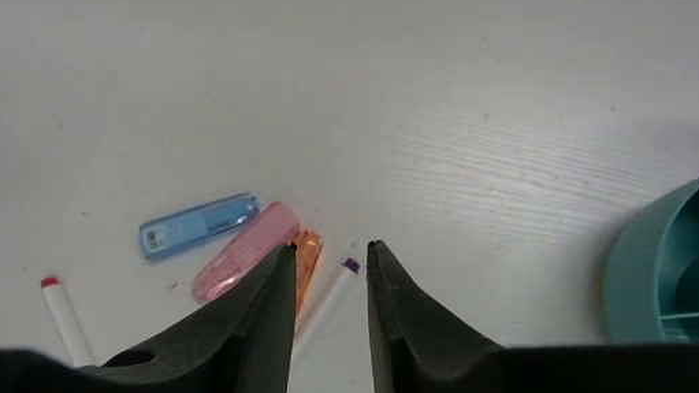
The approach-axis offset between the TCP and the white pen at (315, 315) is 3.1 inches.
Moving straight along its axis, the tool tip reaches the level of the translucent pink marker at (275, 226) after 5.1 inches.
To grasp the white pen at (315, 315), the jaws have to slide left.
From the hand's current position, the translucent pink marker at (275, 226) is to the left.
